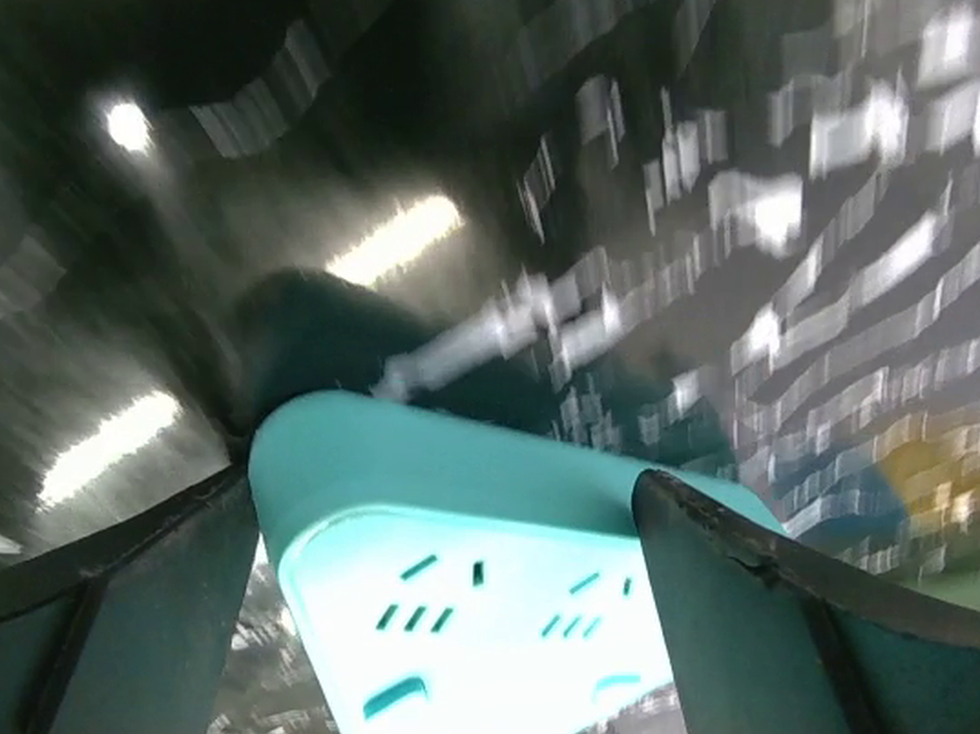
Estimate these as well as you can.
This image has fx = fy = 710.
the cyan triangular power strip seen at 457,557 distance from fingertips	2.2 cm
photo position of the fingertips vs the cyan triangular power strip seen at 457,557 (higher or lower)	higher
